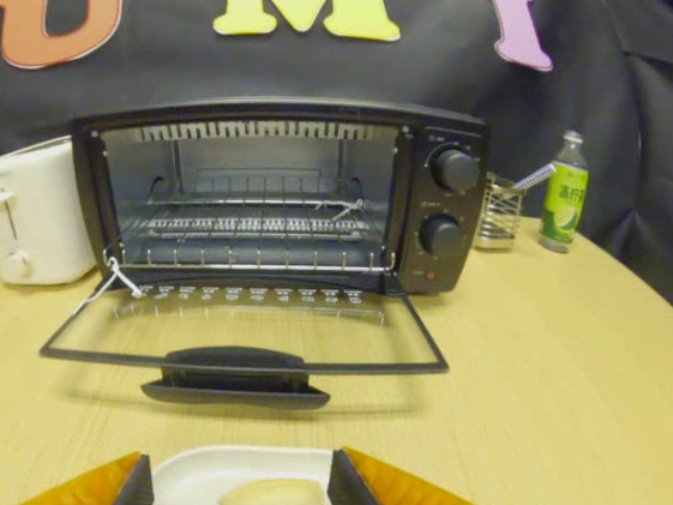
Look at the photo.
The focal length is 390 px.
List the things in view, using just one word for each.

Oven, toaster, bottle, holder, table, plate, letters, gripper, backdrop.

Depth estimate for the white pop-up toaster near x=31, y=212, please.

approx. 11.2 inches

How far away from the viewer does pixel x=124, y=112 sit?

approx. 9.7 inches

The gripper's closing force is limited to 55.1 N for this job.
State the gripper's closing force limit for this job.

The closing force limit is 55.1 N.

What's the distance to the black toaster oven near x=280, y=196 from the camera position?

approx. 19.2 inches

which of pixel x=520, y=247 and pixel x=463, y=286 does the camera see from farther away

pixel x=520, y=247

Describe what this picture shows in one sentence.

A gripper faces a light wooden table holding an open, empty-looking black appliance with two knobs, with a white appliance, a wire holder and a green-labelled bottle beside it and a dark backdrop with colourful letters behind.

